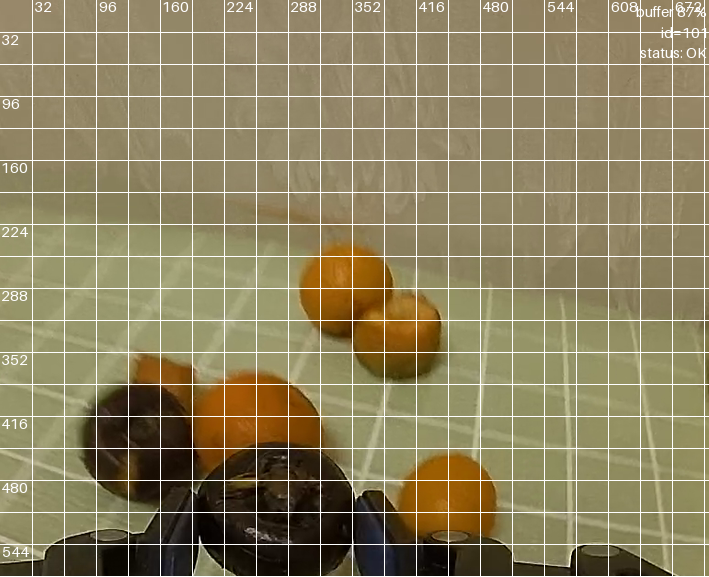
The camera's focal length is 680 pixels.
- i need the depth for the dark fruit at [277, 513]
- Maybe 12.4 cm.
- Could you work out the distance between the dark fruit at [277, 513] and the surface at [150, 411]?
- roughly 10.2 cm
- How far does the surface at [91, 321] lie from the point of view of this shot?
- About 28.9 cm.
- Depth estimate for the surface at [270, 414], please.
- I'd estimate 20.5 cm.
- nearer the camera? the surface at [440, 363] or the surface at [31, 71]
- That's the surface at [440, 363].
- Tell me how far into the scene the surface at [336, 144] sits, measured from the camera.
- Depth: 34.9 cm.
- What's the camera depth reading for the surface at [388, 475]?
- Maybe 23.3 cm.
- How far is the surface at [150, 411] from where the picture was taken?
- Approximately 21.3 cm.
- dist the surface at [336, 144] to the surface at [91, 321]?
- I get 15.1 cm.
